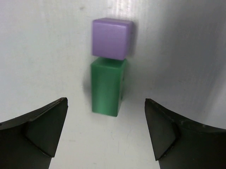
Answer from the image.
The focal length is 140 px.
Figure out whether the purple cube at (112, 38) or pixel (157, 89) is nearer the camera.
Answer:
the purple cube at (112, 38)
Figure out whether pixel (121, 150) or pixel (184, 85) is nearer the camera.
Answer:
pixel (184, 85)
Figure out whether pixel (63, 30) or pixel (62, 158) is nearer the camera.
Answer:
pixel (63, 30)
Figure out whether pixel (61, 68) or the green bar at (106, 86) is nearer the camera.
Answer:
the green bar at (106, 86)
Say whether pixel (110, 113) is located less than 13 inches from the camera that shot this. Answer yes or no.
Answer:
yes
